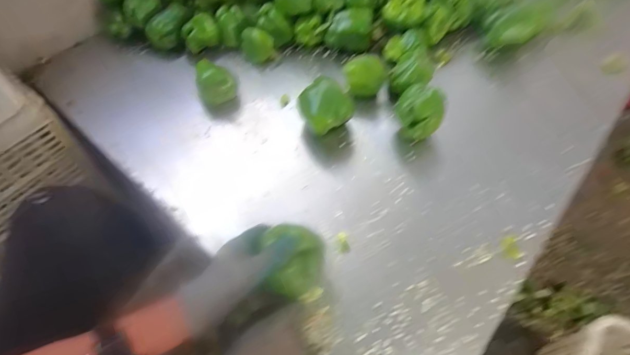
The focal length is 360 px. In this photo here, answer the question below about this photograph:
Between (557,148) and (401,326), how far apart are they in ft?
1.508

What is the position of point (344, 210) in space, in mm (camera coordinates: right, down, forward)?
(50, 57, 620)

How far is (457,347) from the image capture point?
491mm

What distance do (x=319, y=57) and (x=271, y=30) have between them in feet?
0.434

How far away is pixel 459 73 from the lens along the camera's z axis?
2.604 ft

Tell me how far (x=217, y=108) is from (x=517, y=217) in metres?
0.607

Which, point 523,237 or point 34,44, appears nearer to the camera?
point 523,237

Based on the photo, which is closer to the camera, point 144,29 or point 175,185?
point 175,185

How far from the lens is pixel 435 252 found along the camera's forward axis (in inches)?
22.55

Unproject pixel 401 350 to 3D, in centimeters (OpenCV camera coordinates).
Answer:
(11.5, 23.3, 48.7)

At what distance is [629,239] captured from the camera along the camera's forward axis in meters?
0.993

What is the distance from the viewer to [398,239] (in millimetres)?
587

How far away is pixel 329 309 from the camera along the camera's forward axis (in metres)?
0.522

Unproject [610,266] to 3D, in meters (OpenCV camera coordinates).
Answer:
(0.738, 0.224, 0.947)

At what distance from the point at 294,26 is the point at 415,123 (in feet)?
1.310

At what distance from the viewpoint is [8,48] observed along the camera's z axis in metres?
0.849

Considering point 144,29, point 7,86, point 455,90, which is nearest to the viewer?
point 7,86

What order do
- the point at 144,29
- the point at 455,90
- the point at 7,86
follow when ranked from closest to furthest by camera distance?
1. the point at 7,86
2. the point at 455,90
3. the point at 144,29

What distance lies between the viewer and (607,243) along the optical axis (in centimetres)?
98.8

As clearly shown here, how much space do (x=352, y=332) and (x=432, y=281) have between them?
0.473ft

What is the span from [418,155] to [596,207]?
0.701 m

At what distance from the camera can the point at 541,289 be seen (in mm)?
902

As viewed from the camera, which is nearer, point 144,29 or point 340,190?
point 340,190
